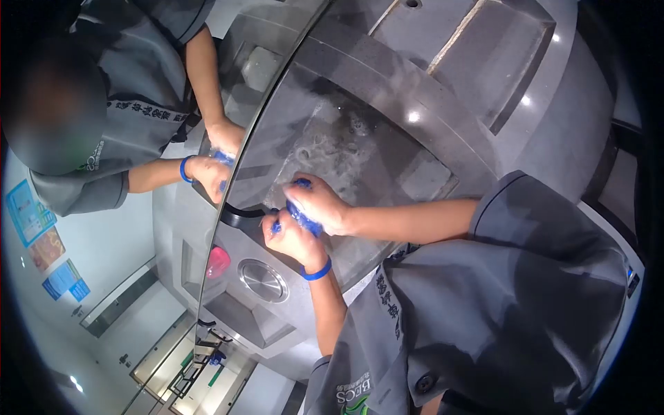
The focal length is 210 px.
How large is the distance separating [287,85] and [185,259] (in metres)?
0.876

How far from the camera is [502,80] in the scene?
0.323 meters

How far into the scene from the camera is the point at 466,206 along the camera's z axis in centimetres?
26.7

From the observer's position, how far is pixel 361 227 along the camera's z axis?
308mm

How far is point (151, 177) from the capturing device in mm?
333

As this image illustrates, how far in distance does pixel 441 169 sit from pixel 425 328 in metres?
0.402

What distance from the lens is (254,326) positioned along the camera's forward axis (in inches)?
43.06

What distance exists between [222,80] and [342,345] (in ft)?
2.105

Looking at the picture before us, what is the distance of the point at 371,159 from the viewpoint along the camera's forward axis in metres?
0.599

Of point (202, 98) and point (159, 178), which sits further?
point (159, 178)

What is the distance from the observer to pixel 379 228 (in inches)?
11.80

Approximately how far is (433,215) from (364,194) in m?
0.343

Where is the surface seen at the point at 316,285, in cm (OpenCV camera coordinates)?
(-2.0, 13.4, 33.8)

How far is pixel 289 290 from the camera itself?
66.6 cm

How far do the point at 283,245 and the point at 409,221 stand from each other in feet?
0.642

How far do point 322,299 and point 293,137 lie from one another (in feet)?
1.555

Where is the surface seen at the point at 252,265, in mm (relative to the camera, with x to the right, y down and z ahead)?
(-257, 204, 677)

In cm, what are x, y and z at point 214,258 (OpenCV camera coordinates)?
(-40.3, 19.1, 66.4)

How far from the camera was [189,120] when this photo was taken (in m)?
0.488
